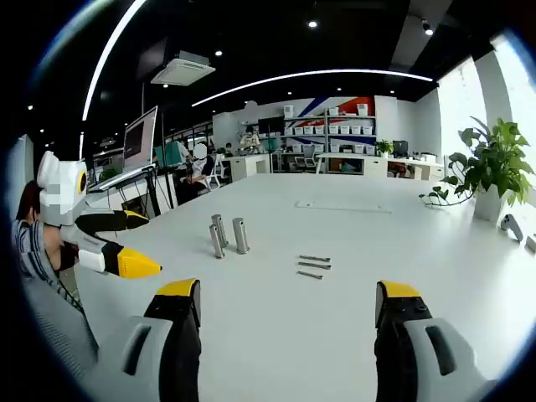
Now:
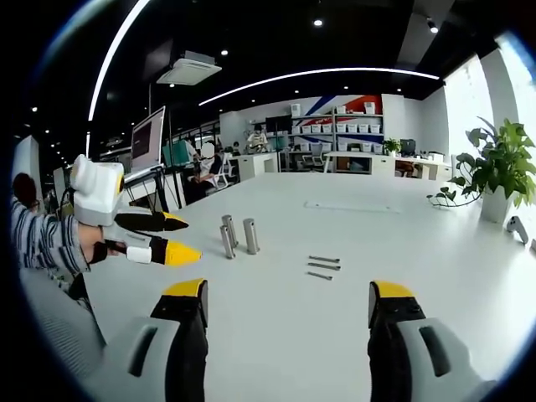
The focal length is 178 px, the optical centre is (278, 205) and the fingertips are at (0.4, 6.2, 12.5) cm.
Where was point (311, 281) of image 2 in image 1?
[303, 281]
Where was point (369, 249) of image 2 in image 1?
[361, 249]
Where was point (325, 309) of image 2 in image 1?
[317, 309]
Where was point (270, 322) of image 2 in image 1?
[261, 322]
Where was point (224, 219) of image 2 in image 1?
[214, 219]
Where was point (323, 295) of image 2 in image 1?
[316, 294]
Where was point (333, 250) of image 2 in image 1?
[325, 250]
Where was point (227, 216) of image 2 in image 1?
[216, 215]
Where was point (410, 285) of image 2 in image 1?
[414, 284]
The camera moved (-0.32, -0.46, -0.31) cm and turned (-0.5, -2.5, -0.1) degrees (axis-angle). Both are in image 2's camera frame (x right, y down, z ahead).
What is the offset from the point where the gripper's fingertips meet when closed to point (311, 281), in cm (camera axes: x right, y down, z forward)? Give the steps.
Match in image 1: (303, 281)
Lens distortion: small
Without the rotation = (303, 281) rotated by (0.5, 2.5, 0.1) degrees = (311, 280)
Shift in y = 280 - 281 = -1 px, too small to triangulate
Depth by eye ≈ 23.9 cm
Right of the camera ≈ 4.7 cm
Down from the camera ≈ 11.1 cm
Offset = (right, down, depth) - fingertips = (4.7, 11.1, 23.9) - (0.4, 6.2, 12.5) = (4.3, 4.9, 11.4) cm
Between the fingers? no
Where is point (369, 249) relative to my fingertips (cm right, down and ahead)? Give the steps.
Match in image 1: (361, 249)
Lens distortion: too large to triangulate
Depth by eye ≈ 29.3 cm
Right of the camera ≈ 16.9 cm
Down from the camera ≈ 8.3 cm
Offset = (right, down, depth) - fingertips = (16.9, 8.3, 29.3) - (0.4, 6.2, 12.5) = (16.5, 2.1, 16.8) cm
Between the fingers? no
